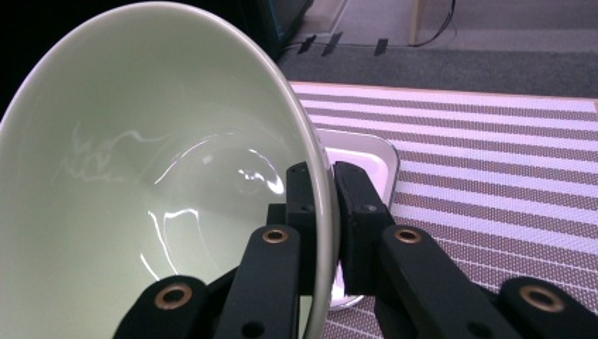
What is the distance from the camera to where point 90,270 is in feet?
0.534

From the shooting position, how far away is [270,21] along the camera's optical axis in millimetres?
1444

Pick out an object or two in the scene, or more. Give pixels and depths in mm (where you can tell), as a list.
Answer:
- white tray [370,165]
- striped mat [494,154]: 255 mm
- pale green bowl [141,184]: 174 mm

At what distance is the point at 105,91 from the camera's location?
0.493 feet

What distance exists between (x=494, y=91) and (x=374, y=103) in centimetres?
115.8

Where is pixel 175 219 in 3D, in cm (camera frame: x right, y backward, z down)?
(-6.9, -17.3, 2.8)

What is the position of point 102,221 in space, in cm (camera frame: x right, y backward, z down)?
(-10.7, -16.7, 2.8)

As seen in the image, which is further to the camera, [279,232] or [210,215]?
[210,215]

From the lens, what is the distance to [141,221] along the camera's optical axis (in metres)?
0.172

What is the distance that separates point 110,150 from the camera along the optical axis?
0.548 ft

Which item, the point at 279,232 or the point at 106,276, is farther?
the point at 106,276

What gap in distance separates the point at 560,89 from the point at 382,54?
71.8 centimetres

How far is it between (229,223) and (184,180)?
3.7 centimetres

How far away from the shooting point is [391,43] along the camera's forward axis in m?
1.522

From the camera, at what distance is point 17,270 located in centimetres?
13.4

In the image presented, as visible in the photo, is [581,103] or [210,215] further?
[581,103]

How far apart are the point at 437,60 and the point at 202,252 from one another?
149.5cm

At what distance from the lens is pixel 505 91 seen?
3.914ft
